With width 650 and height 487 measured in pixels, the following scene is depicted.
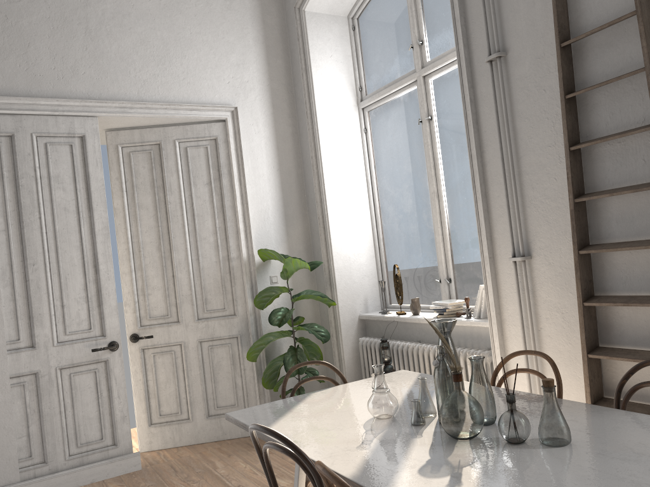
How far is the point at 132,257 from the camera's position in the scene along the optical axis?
193 inches

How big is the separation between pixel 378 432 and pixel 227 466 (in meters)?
2.46

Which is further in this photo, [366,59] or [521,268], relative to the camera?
[366,59]

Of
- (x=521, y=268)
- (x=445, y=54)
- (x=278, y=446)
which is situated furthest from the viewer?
(x=445, y=54)

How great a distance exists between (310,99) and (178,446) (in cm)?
328

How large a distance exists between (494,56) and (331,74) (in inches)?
88.4

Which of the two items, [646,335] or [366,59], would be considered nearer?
[646,335]

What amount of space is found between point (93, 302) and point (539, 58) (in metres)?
3.57

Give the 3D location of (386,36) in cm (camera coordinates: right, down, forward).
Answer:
(53, -185, 491)

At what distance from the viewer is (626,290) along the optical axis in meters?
2.69

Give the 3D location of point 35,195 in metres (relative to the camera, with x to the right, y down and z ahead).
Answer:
(-2.18, -0.40, 4.23)

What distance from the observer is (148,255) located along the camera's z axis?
4.93 meters

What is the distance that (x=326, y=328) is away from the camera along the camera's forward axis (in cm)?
524

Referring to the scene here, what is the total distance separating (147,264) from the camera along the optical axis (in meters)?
4.92

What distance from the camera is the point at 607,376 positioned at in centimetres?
281

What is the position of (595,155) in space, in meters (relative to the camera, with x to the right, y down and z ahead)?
(1.33, -0.46, 2.77)

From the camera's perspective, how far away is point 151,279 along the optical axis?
4.92 m

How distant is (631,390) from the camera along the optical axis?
2333mm

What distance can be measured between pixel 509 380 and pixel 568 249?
912 millimetres

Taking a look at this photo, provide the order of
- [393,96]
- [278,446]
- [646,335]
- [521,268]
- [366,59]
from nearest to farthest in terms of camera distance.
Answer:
[278,446]
[646,335]
[521,268]
[393,96]
[366,59]

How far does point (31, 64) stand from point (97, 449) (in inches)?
117

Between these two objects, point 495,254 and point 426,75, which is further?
point 426,75

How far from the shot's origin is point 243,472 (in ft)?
13.5
